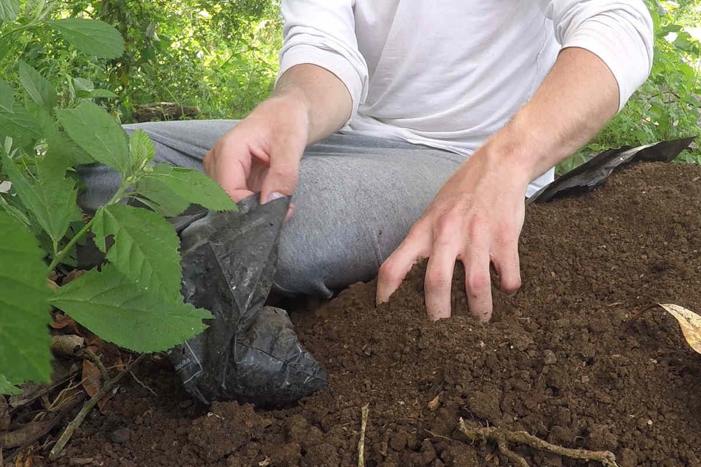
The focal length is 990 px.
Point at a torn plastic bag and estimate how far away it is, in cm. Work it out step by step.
Location: (239, 311)
Edges: (225, 212), (256, 403)
Size in the image = sqrt((256 - 225)**2 + (403 - 212)**2) = 193 px
Real size ~ 19.0 cm
Depth = focal length * real size / size in the image = 990 * 19.0 / 193 = 97.5 cm
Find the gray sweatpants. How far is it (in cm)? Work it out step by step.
Location: (323, 198)
Edges: (88, 167), (422, 212)
Size in the image = sqrt((422 - 88)**2 + (212 - 167)**2) = 337 px
Real size ~ 42.0 cm
Depth = focal length * real size / size in the image = 990 * 42.0 / 337 = 123.4 cm
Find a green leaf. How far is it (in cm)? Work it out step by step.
Location: (128, 312)
Edges: (56, 291), (202, 330)
Size in the image = sqrt((202 - 56)**2 + (330 - 291)**2) = 151 px
Real size ~ 12.1 cm
Depth = focal length * real size / size in the image = 990 * 12.1 / 151 = 79.3 cm
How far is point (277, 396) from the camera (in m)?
0.96
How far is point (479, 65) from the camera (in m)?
1.40
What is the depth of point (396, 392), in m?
0.94
